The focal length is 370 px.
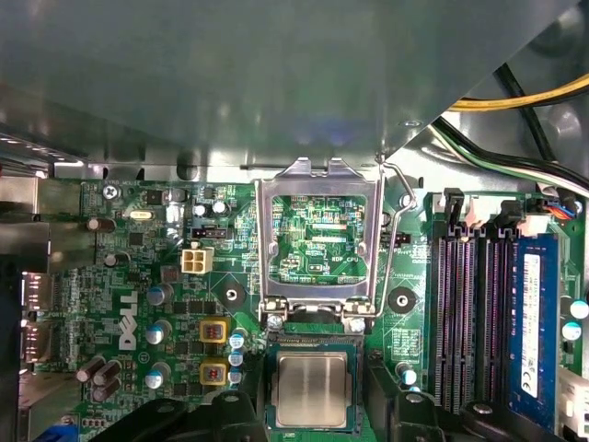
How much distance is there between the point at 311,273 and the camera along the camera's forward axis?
0.162 metres

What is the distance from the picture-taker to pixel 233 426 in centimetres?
9.0

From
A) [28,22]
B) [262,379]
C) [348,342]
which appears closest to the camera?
[28,22]

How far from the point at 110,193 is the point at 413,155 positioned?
0.460ft

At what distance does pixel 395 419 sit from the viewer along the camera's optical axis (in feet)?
0.321

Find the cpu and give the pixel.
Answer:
(312, 389)

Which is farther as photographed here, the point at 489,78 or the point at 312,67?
the point at 489,78

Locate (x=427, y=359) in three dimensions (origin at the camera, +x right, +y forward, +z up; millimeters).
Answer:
(59, 160, -59)

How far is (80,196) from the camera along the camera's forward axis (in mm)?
164

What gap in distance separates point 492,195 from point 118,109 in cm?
15.2

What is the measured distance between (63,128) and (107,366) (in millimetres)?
103

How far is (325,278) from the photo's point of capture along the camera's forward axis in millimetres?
162

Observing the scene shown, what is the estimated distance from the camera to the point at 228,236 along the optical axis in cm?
16.2

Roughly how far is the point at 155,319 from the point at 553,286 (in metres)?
0.161

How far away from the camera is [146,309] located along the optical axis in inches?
6.42

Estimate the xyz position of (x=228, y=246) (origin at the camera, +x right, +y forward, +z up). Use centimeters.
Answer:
(-3.0, 16.3, -0.9)

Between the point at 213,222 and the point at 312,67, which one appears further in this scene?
the point at 213,222

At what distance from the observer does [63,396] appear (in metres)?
0.151
